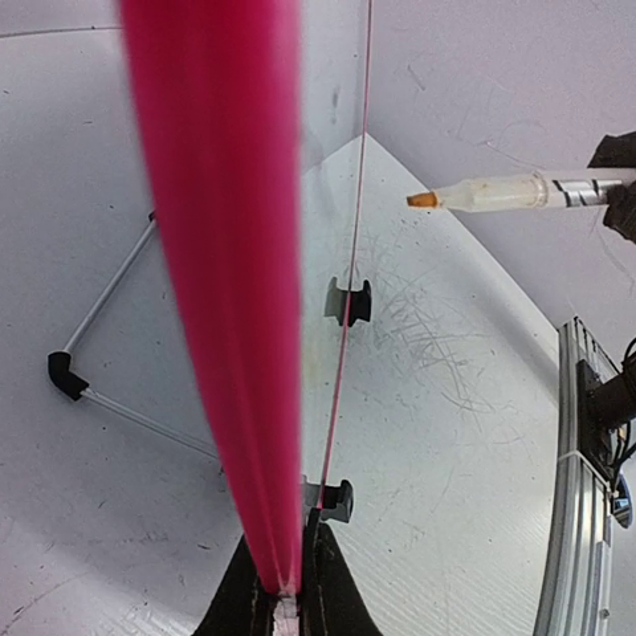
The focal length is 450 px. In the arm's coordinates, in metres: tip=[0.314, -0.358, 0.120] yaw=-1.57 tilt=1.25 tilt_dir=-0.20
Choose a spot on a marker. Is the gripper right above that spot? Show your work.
Marker: pixel (581, 188)
Going straight down, the gripper lands at: (152, 584)
Offset right in the image ~ 0.034 m
Offset up in the image ~ 0.061 m
Image right, in the arm's axes = (cos(yaw), sin(yaw)) = (cos(-1.57), sin(-1.57)) = (0.001, -1.000)
Image up, in the arm's axes = (-sin(yaw), cos(yaw)) = (1.000, 0.001)
Move = offset right * image right + offset up * image up = 0.034 * (0.001, -1.000) + 0.061 * (1.000, 0.001) = (0.061, -0.034) m
New position = tip + move = (0.314, -0.358) + (0.061, -0.034) = (0.375, -0.392) m
Length of the move = sqrt(0.061**2 + (-0.034)**2) = 0.070 m
Lined up (within 0.02 m)? 0.070 >= 0.02, so no
